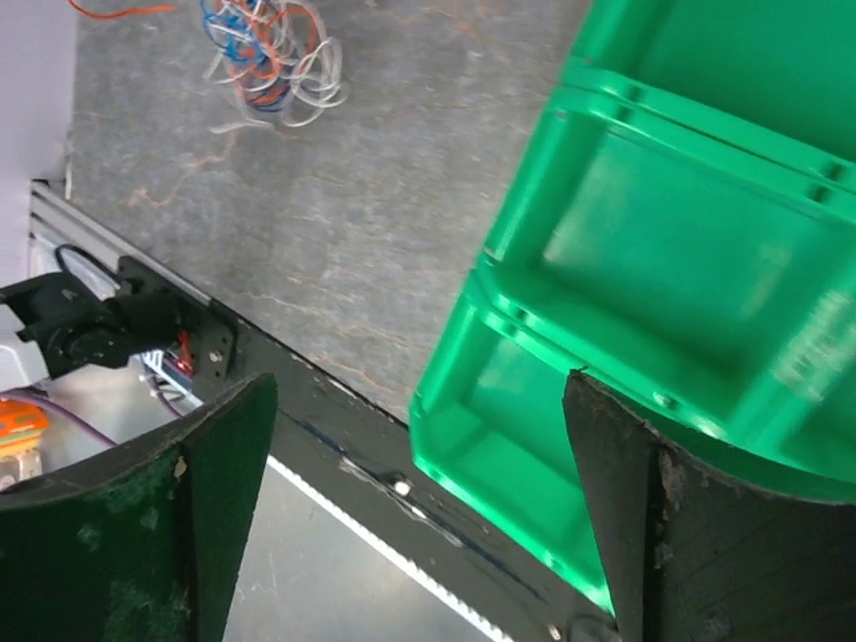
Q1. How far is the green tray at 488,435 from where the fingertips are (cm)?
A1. 24.7

